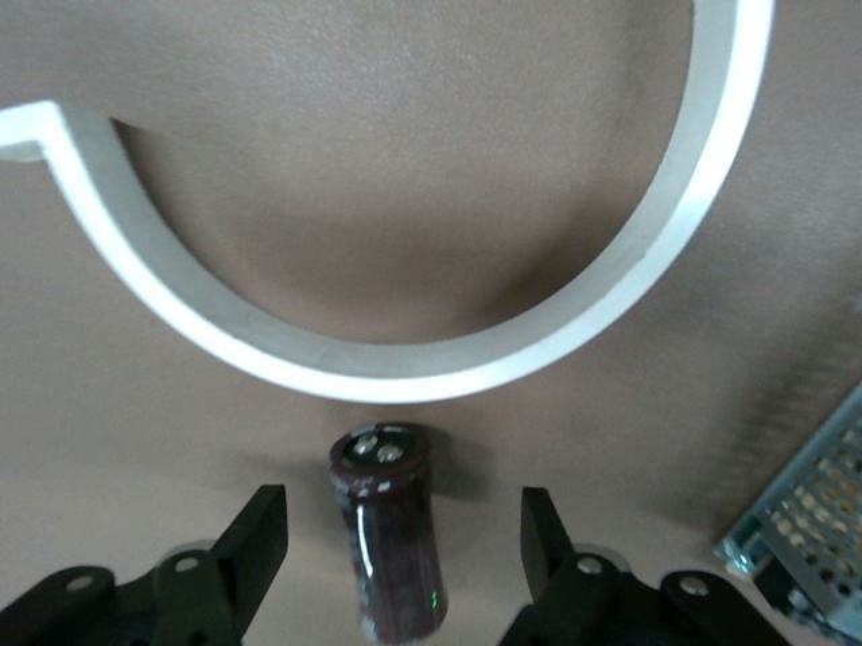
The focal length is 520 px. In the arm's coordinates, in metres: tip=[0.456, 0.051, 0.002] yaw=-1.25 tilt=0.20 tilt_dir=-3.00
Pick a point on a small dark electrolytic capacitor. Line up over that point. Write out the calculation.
Small dark electrolytic capacitor: pixel (379, 463)
Spot straight below the gripper: (402, 525)
Offset right in the picture ≈ -0.005 m
Offset up in the picture ≈ 0.028 m
Picture right, in the arm's axes = (cos(yaw), sin(yaw)) = (cos(-1.25), sin(-1.25)) = (0.315, -0.949)
Picture up, in the arm's axes = (-sin(yaw), cos(yaw)) = (0.949, 0.315)
Move = offset right × picture right + offset up × picture up = -0.005 × (0.315, -0.949) + 0.028 × (0.949, 0.315) = (0.025, 0.014) m
Target = tip + move = (0.456, 0.051) + (0.025, 0.014) = (0.481, 0.065) m
Length of the move = √(0.025² + 0.014²) = 0.029 m
Lined up to begin with (within 0.02 m)? 0.029 ≥ 0.02, so no
